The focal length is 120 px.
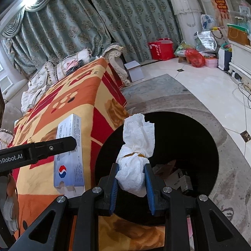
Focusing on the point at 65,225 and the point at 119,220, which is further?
the point at 119,220

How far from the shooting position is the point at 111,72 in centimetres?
87.2

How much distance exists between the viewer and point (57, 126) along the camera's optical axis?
1.103 feet

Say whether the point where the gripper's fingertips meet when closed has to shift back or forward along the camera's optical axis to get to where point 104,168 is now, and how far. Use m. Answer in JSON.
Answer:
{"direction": "forward", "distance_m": 0.086}

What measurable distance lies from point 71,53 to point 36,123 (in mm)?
1588

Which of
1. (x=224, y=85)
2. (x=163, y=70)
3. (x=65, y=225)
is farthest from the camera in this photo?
(x=163, y=70)

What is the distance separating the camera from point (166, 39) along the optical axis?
1.59 meters

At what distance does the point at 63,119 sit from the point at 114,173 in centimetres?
32.6

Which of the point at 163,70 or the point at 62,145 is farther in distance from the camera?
the point at 163,70

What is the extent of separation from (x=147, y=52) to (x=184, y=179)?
2.14 meters

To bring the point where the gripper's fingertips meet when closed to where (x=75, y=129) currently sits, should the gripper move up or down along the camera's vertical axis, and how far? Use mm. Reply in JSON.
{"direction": "up", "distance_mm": 44}

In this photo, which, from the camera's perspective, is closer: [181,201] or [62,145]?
[181,201]

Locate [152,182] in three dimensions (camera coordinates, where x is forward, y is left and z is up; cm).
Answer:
(8.3, -2.1, -4.4)

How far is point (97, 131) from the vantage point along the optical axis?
313 mm

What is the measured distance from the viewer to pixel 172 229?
0.04 meters

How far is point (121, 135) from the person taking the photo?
0.24m

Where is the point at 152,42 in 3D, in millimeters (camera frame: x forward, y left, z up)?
(1645, -440, 1446)

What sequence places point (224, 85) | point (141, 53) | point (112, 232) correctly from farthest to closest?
point (141, 53), point (224, 85), point (112, 232)

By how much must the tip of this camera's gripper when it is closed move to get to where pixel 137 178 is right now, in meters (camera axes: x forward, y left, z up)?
(-0.029, -0.005, 0.003)

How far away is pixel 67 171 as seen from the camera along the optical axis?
136mm

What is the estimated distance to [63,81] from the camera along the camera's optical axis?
89.3cm

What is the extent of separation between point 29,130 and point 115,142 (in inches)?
22.03

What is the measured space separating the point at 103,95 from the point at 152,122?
306 millimetres

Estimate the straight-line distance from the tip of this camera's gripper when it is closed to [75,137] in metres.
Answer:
0.09

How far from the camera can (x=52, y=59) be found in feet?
5.06

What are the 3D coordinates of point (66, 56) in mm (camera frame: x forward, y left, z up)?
(1549, 961, 1154)

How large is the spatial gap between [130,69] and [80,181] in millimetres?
1427
